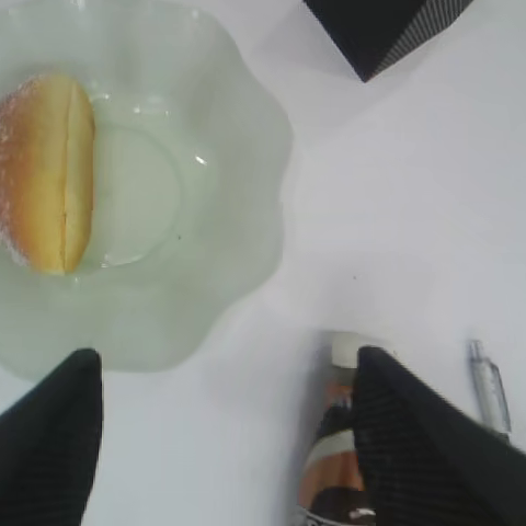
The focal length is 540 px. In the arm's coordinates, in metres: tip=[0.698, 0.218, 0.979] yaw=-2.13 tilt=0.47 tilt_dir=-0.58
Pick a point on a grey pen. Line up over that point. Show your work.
Grey pen: at (484, 372)
Where the gripper would land: (220, 330)
Error right in the image ~ 0.161 m
Error up in the image ~ -0.024 m
Image right, in the arm's axes = (cos(yaw), sin(yaw)) = (cos(-2.13), sin(-2.13)) = (-0.531, -0.848)
Image up, in the arm's axes = (-sin(yaw), cos(yaw)) = (0.848, -0.531)
Move = error right * image right + error up * image up = 0.161 * (-0.531, -0.848) + (-0.024) * (0.848, -0.531) = (-0.106, -0.124) m
New position = tip + move = (0.698, 0.218) + (-0.106, -0.124) = (0.592, 0.094) m
Distance to move = sqrt((-0.106)**2 + (-0.124)**2) = 0.163 m
Lined up before moving (within 0.02 m)? 0.163 >= 0.02, so no
